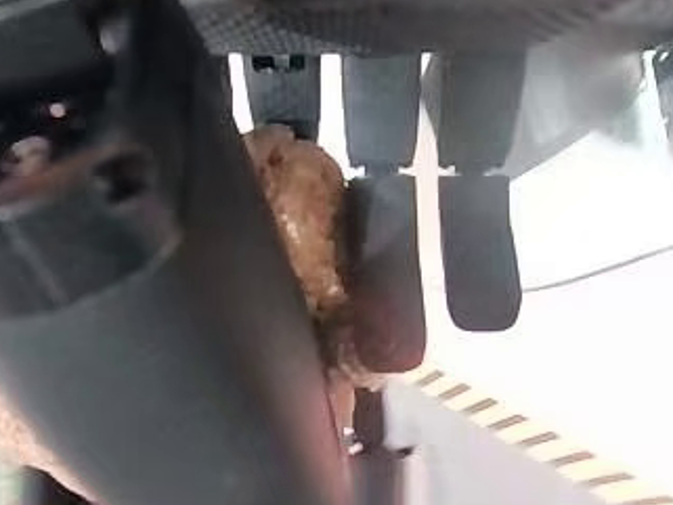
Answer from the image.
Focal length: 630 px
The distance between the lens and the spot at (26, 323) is 6.2 cm.
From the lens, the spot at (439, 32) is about 7.5 cm away.
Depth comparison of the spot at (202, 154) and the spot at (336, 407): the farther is the spot at (336, 407).
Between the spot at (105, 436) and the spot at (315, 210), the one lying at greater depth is the spot at (315, 210).
